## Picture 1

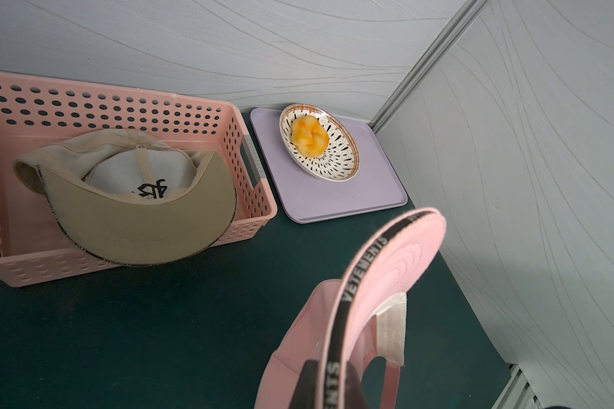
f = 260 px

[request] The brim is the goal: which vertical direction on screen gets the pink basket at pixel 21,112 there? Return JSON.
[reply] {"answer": "down"}
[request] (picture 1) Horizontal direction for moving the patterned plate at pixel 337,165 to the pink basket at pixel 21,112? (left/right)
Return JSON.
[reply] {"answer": "left"}
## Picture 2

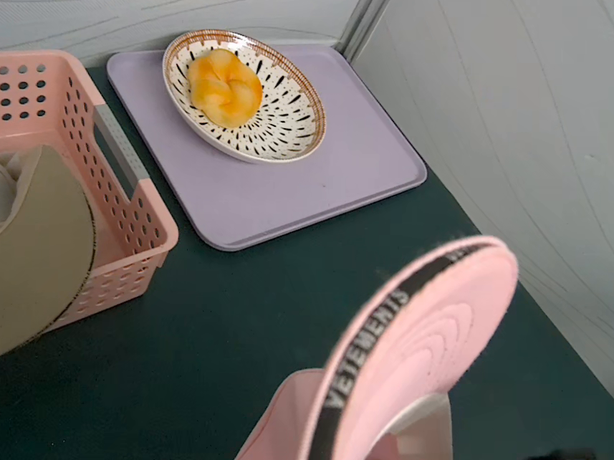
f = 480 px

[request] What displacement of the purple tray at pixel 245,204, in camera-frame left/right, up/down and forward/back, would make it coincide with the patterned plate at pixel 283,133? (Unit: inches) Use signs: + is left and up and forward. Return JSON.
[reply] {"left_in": -1.5, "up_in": 3.7, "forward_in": 2.9}
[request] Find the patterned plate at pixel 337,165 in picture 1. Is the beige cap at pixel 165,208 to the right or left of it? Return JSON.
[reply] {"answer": "left"}
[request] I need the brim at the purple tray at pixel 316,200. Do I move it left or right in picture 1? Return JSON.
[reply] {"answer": "right"}
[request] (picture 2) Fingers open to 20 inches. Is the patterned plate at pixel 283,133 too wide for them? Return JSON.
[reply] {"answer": false}
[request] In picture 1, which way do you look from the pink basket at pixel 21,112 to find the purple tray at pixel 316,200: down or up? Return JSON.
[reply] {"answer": "down"}
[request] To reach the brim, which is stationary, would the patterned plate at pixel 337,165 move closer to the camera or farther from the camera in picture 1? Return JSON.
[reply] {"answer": "closer"}
